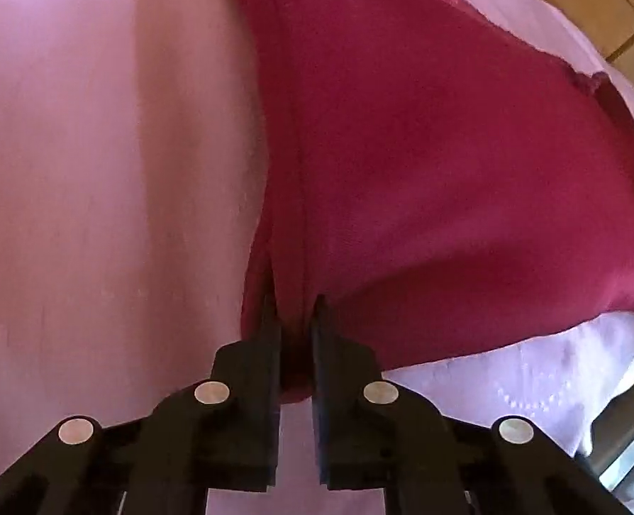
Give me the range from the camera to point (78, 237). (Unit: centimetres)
12.0 centimeters

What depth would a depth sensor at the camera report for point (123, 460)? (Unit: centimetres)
6.5 centimeters

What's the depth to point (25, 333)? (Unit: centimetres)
10.2 centimeters

